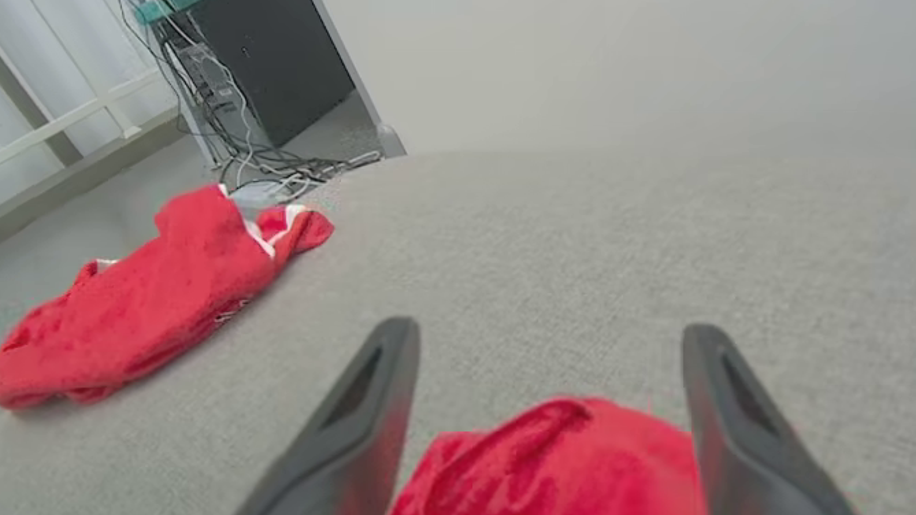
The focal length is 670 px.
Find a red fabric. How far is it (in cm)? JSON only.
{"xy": [149, 302], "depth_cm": 38.6}
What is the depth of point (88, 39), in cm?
249.6
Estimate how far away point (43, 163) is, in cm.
252.0
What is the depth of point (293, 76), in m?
2.043
